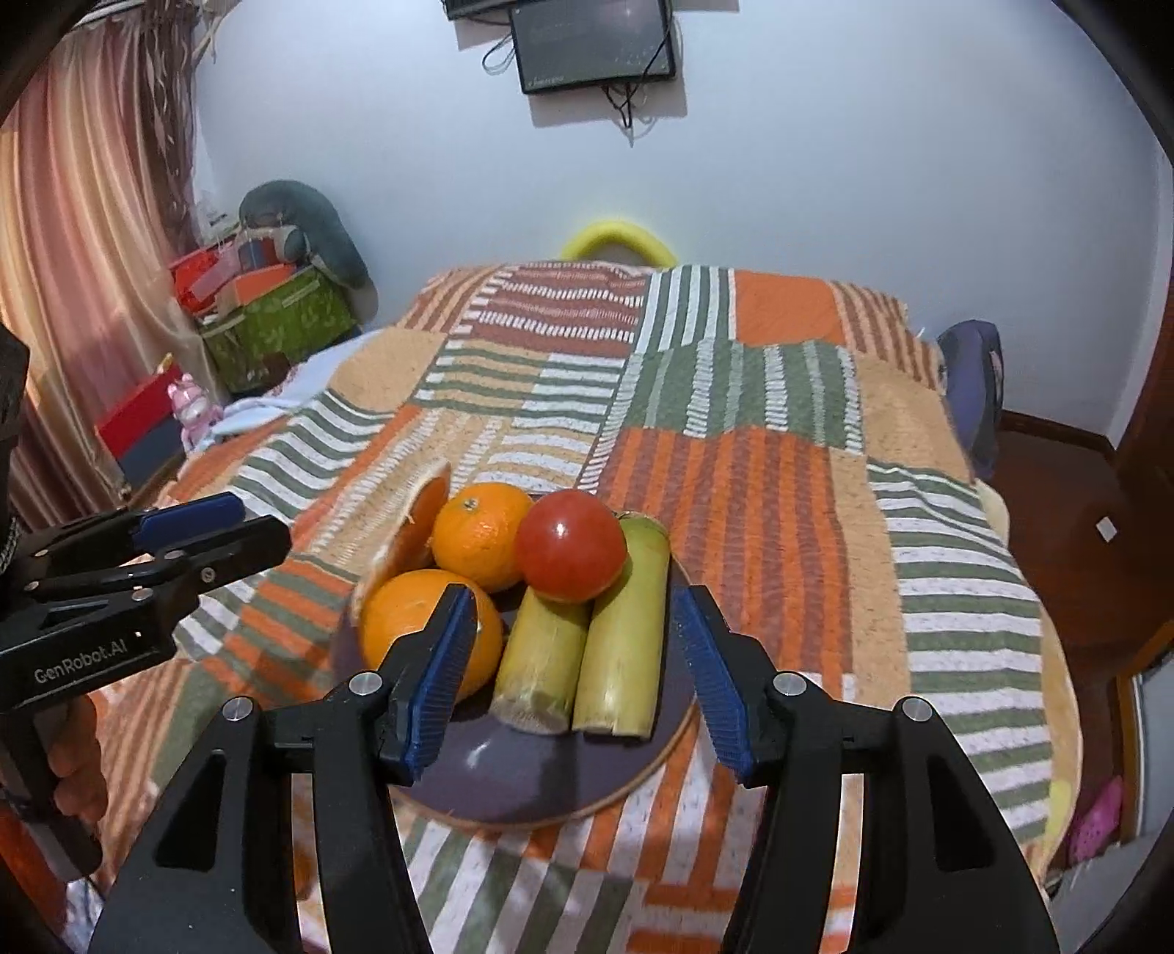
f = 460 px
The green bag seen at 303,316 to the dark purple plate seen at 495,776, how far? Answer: 1579 millimetres.
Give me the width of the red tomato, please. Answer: 47 millimetres.
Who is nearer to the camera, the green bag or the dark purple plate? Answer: The dark purple plate.
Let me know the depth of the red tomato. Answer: 184 millimetres.
